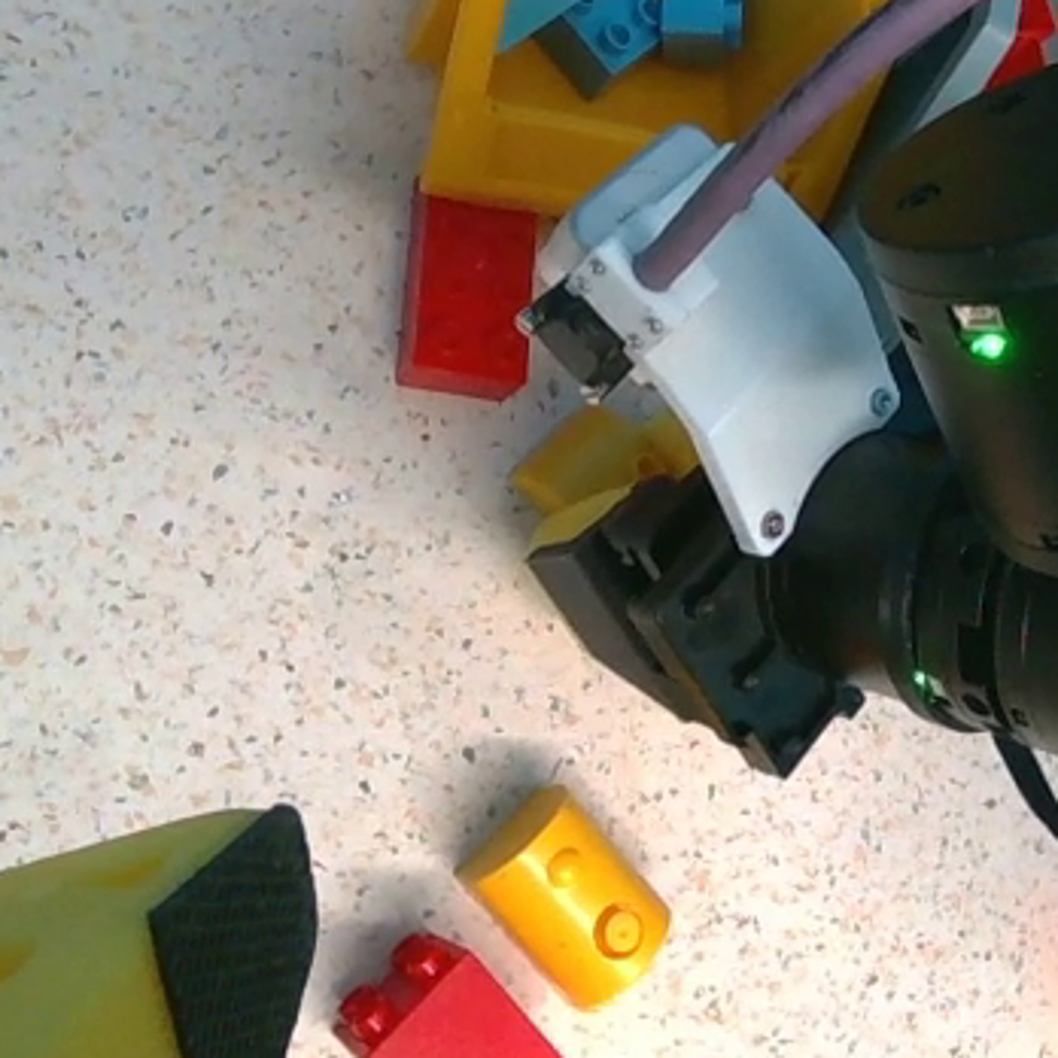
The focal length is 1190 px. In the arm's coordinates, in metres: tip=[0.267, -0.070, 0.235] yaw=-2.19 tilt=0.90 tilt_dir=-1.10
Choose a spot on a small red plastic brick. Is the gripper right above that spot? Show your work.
Small red plastic brick: pixel (439, 1032)
Going straight down, the gripper lands at: (247, 815)
Offset right in the image ≈ 0.041 m
Offset up in the image ≈ -0.045 m
Image right, in the arm's axes = (cos(yaw), sin(yaw)) = (cos(-2.19), sin(-2.19)) = (-0.580, -0.814)
Image up, in the arm's axes = (-sin(yaw), cos(yaw)) = (0.814, -0.580)
Move = offset right × image right + offset up × image up = 0.041 × (-0.580, -0.814) + (-0.045) × (0.814, -0.580) = (-0.060, -0.007) m
Target = tip + move = (0.267, -0.070) + (-0.060, -0.007) = (0.207, -0.077) m
Distance to move = √((-0.060)² + (-0.007)²) = 0.060 m
Lined up (within 0.02 m)? 0.060 ≥ 0.02, so no
